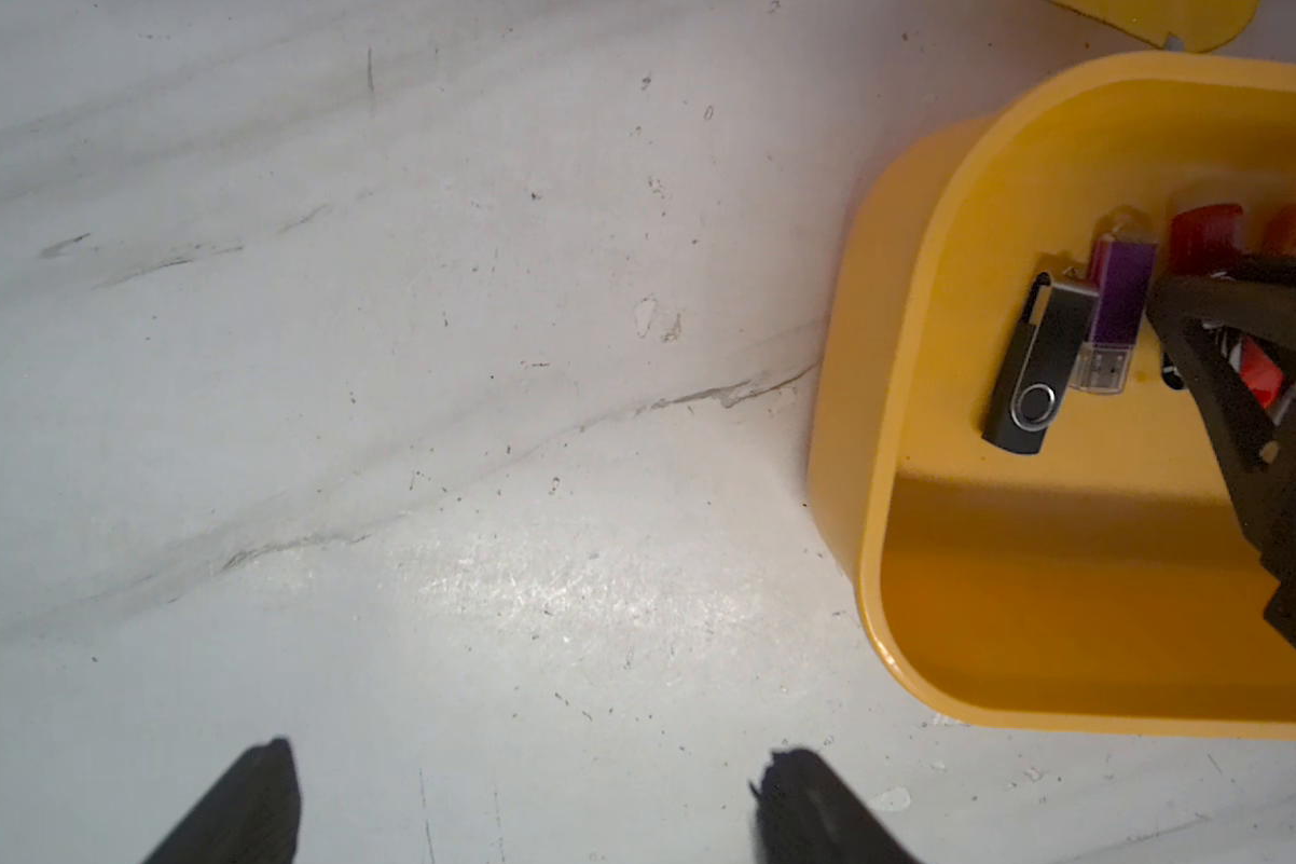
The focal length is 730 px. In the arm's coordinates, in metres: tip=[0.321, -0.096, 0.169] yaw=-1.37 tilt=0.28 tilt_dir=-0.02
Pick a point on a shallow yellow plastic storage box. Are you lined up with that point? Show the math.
Shallow yellow plastic storage box: pixel (1063, 583)
Going straight down, the gripper lands at: (515, 446)
Error right in the picture ~ 0.195 m
Error up in the picture ~ -0.050 m
Picture right, in the arm's axes = (cos(yaw), sin(yaw)) = (cos(-1.37), sin(-1.37)) = (0.199, -0.980)
Picture up, in the arm's axes = (-sin(yaw), cos(yaw)) = (0.980, 0.199)
Move = error right * picture right + error up * picture up = 0.195 * (0.199, -0.980) + (-0.050) * (0.980, 0.199) = (-0.010, -0.201) m
Target = tip + move = (0.321, -0.096) + (-0.010, -0.201) = (0.311, -0.297) m
Length of the move = sqrt((-0.010)**2 + (-0.201)**2) = 0.201 m
Lined up (within 0.02 m)? 0.201 >= 0.02, so no
